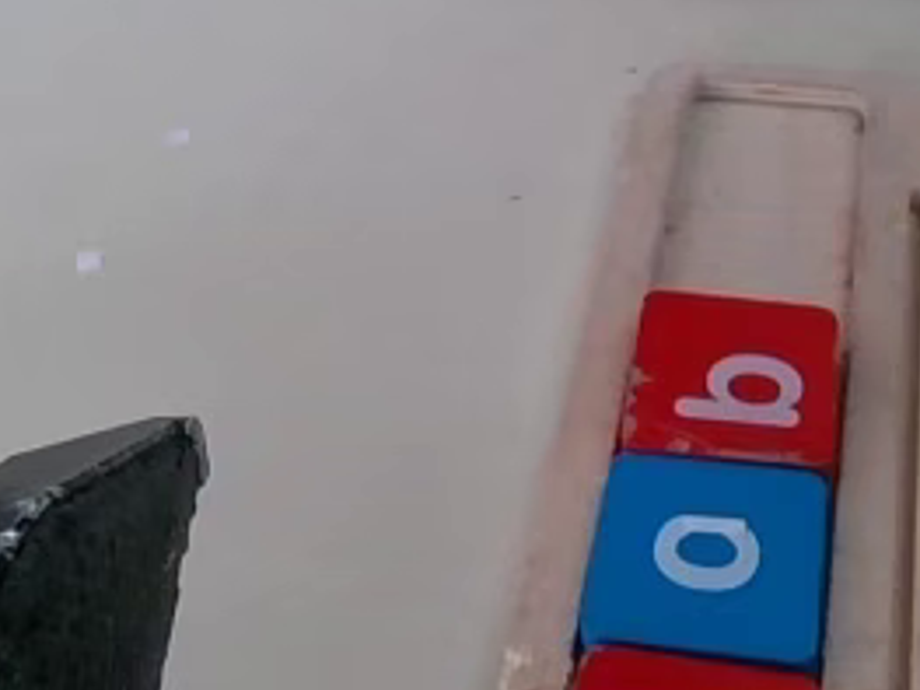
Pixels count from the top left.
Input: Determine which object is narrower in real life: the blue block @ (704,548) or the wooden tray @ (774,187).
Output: the blue block
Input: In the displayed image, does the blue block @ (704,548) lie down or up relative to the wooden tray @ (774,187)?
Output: down
